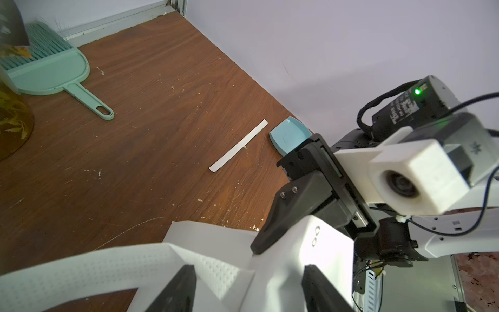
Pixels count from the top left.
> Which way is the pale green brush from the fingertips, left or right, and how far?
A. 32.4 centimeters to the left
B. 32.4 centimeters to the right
A
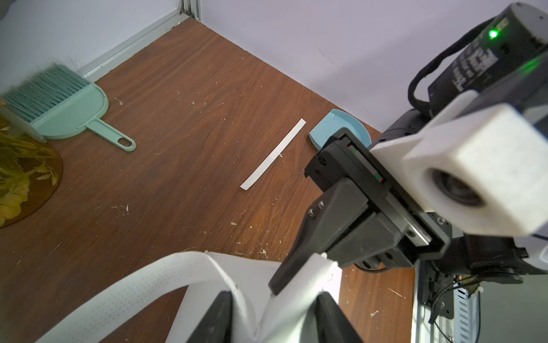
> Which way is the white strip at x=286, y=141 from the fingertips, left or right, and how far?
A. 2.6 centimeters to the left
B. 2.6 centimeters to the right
B
